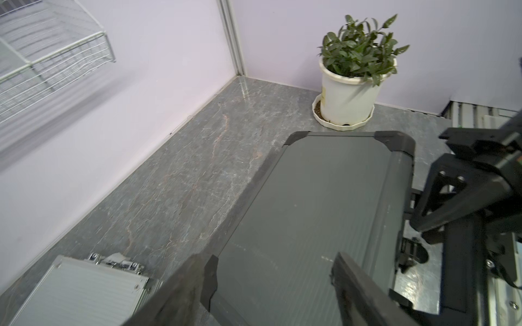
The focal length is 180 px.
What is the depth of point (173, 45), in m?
0.55
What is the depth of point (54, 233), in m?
0.44
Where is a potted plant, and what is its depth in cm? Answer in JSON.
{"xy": [357, 61], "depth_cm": 36.5}
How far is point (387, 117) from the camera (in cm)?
50.2
